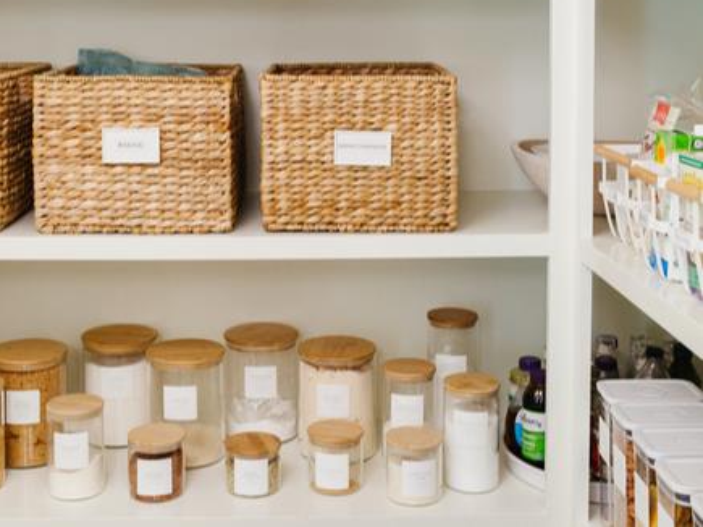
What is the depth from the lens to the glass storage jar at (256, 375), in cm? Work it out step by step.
Opposite edges: (283, 322), (281, 441)
True span across the line of sight: about 19.1 cm
Apparent span = sqrt((283 - 281)^2 + (441 - 322)^2) = 119 px
Focal length: about 1160 px
Depth = focal length * true span / apparent span = 1160 * 19.1 / 119 = 186.2 cm
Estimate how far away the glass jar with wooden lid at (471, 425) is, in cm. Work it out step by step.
Opposite edges: (471, 371), (473, 494)
True span across the line of sight: about 18.1 cm
Apparent span = sqrt((473 - 471)^2 + (494 - 371)^2) = 123 px
Depth = focal length * true span / apparent span = 1160 * 18.1 / 123 = 170.7 cm
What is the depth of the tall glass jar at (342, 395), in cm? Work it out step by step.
Opposite edges: (366, 338), (366, 459)
True span across the line of sight: about 18.8 cm
Apparent span = 459 - 338 = 121 px
Depth = focal length * true span / apparent span = 1160 * 18.8 / 121 = 180.2 cm
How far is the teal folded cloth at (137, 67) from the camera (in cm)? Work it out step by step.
Opposite edges: (75, 68), (203, 69)
True span across the line of sight: about 19.5 cm
Apparent span = sqrt((203 - 75)^2 + (69 - 68)^2) = 128 px
Depth = focal length * true span / apparent span = 1160 * 19.5 / 128 = 176.7 cm
